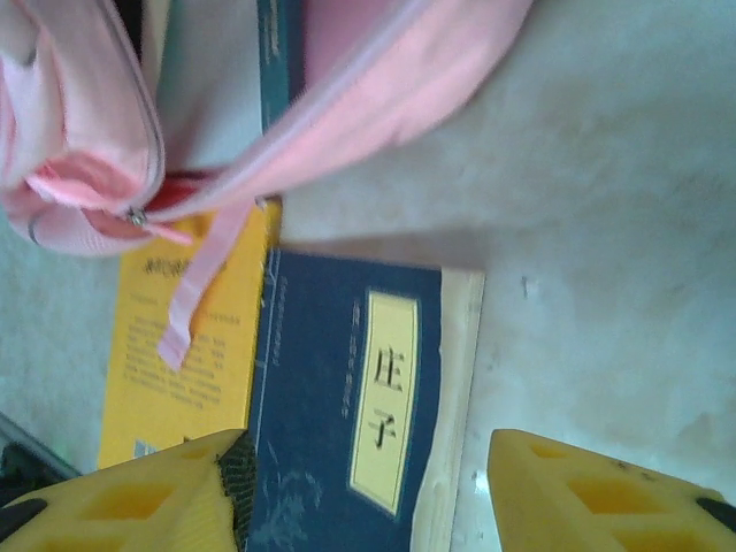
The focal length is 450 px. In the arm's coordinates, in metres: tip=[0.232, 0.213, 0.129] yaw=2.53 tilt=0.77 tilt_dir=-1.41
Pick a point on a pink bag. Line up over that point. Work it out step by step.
Pink bag: at (392, 66)
Spot straight below the gripper: (527, 380)
Offset right in the image ≈ -0.027 m
Offset up in the image ≈ 0.117 m
Image right, in the arm's axes = (cos(yaw), sin(yaw)) = (cos(2.53), sin(2.53)) = (-0.819, 0.574)
Image up, in the arm's axes = (-sin(yaw), cos(yaw)) = (-0.574, -0.819)
Move = offset right · image right + offset up · image up = -0.027 · (-0.819, 0.574) + 0.117 · (-0.574, -0.819) = (-0.045, -0.111) m
Target = tip + move = (0.232, 0.213) + (-0.045, -0.111) = (0.187, 0.102) m
Length of the move = √((-0.045)² + (-0.111)²) = 0.120 m
Lined up before the move (within 0.02 m)? 0.120 ≥ 0.02, so no
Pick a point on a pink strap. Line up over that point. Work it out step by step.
Pink strap: at (228, 223)
Spot straight below the gripper: (527, 380)
Offset right in the image ≈ -0.170 m
Offset up in the image ≈ 0.084 m
Image right, in the arm's axes = (cos(yaw), sin(yaw)) = (cos(2.53), sin(2.53)) = (-0.819, 0.574)
Image up, in the arm's axes = (-sin(yaw), cos(yaw)) = (-0.574, -0.819)
Move = offset right · image right + offset up · image up = -0.170 · (-0.819, 0.574) + 0.084 · (-0.574, -0.819) = (0.091, -0.166) m
Target = tip + move = (0.232, 0.213) + (0.091, -0.166) = (0.323, 0.047) m
Length of the move = √(0.091² + (-0.166)²) = 0.189 m
Lined up before the move (within 0.02 m)? 0.189 ≥ 0.02, so no
